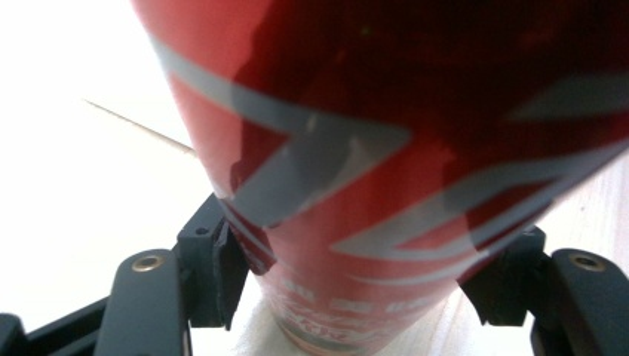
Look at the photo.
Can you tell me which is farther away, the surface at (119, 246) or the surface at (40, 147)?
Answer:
surface at (40, 147)
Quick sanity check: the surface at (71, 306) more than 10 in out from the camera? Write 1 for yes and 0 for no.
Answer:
0
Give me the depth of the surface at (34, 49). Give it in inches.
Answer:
8.0
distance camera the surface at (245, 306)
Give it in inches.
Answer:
5.1
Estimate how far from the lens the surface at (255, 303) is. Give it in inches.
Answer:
5.2
